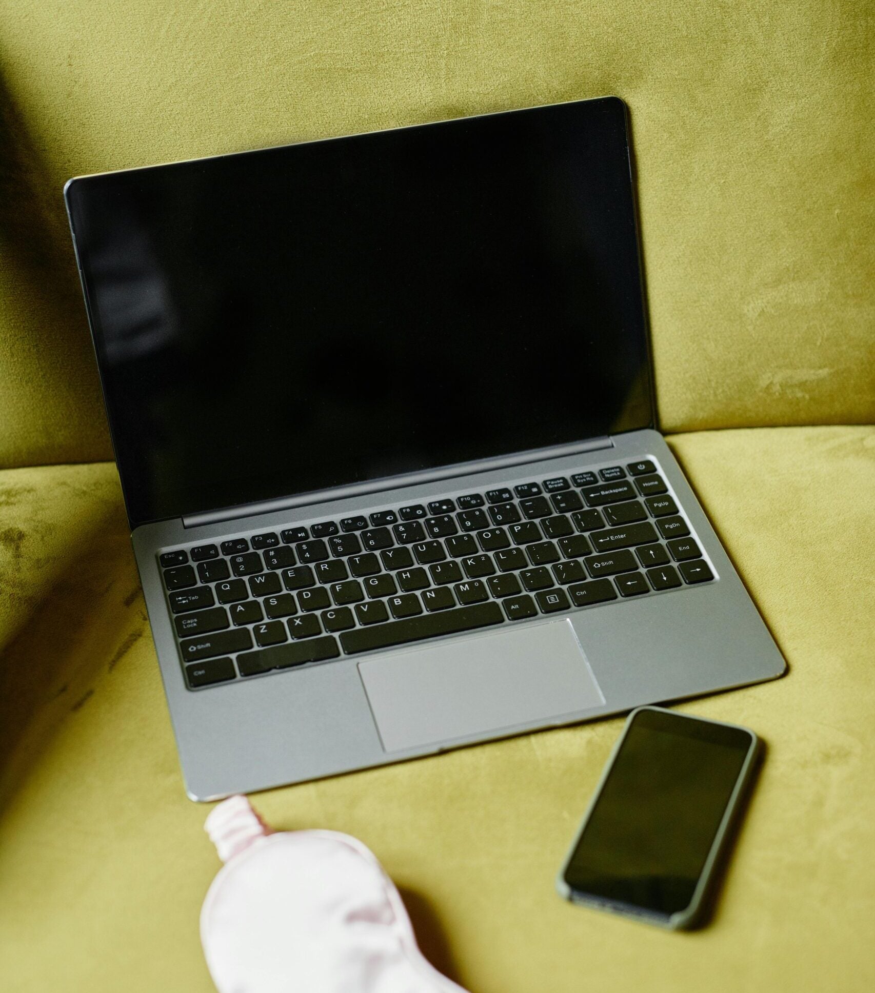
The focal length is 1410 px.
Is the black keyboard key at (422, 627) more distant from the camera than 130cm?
No
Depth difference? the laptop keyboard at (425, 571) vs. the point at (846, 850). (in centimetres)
Roughly 10.7cm
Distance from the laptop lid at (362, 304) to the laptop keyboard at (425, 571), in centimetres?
Roughly 15.7cm
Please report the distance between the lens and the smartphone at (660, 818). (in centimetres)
Roughly 66.3cm
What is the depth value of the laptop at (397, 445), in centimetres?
Roughly 82.1cm
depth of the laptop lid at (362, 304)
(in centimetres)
Roughly 79.8cm
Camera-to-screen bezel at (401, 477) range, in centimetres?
Roughly 82.5cm
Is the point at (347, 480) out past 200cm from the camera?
No
